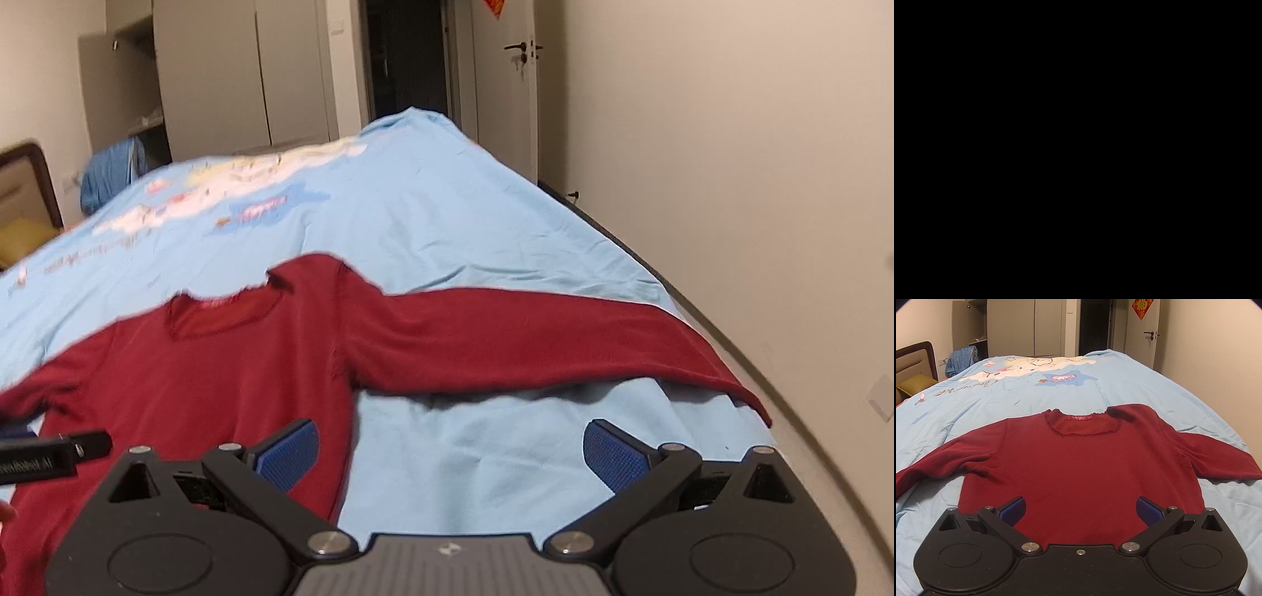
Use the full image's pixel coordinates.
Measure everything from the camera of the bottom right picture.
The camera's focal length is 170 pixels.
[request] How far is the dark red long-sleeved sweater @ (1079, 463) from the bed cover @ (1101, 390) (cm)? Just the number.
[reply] 39.7
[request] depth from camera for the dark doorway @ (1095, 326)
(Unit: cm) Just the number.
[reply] 320.5
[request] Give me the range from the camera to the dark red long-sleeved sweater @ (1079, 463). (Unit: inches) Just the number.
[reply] 10.6
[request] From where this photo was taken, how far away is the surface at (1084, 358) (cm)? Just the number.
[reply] 120.8
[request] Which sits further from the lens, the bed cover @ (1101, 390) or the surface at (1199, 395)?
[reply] surface at (1199, 395)
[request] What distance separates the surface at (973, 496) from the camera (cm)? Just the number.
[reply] 21.1
